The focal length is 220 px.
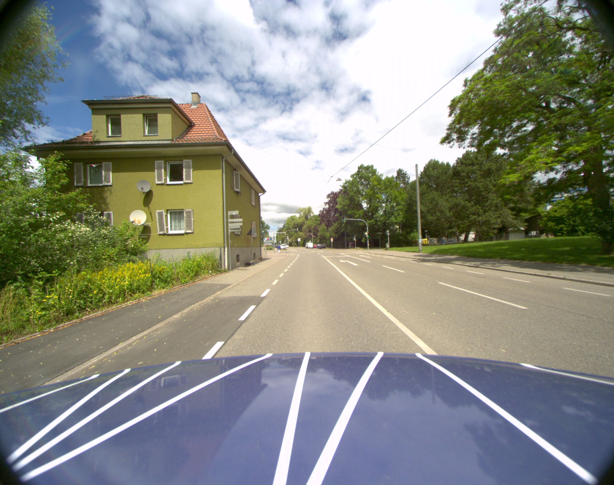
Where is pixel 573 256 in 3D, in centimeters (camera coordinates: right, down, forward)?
(1459, 63, 1184)

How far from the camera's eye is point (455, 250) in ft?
75.3

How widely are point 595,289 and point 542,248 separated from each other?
1357 centimetres

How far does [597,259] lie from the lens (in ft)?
34.6

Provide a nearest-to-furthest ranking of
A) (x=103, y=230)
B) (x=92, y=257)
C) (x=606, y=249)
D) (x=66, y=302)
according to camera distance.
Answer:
(x=66, y=302) < (x=92, y=257) < (x=103, y=230) < (x=606, y=249)

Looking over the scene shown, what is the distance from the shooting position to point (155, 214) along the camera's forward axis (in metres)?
11.7

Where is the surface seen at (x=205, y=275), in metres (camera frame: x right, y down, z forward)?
(-4.84, 1.43, 10.21)

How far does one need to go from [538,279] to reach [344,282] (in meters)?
7.81

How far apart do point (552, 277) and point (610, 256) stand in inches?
230

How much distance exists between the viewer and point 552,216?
24658mm

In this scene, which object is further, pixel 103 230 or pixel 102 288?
pixel 103 230

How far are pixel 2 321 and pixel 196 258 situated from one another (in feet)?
20.7

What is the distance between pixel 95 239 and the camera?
8.47 m

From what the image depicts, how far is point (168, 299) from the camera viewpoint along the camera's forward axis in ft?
21.7

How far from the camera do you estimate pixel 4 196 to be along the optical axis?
4900 mm

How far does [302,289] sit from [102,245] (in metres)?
7.29

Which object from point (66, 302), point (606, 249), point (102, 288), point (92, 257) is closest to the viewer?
point (66, 302)

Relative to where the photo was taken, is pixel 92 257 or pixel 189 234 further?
pixel 189 234

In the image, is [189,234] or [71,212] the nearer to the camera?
[71,212]

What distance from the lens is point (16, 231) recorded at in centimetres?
492

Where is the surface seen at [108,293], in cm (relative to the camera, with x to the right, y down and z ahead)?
(-510, 125, 551)

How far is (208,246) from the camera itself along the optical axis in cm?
1179

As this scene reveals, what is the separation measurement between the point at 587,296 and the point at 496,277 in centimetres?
335
